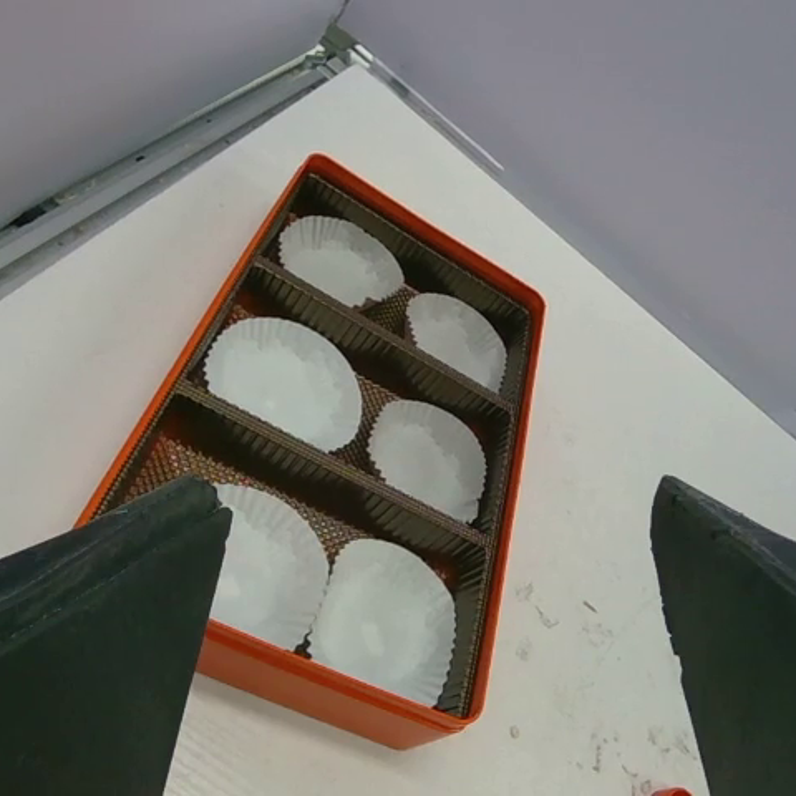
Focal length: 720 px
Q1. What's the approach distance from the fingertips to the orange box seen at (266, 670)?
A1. 2.6 centimeters

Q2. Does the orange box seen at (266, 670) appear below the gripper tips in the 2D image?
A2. yes

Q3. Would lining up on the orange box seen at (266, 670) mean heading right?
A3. no

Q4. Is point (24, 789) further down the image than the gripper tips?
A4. yes

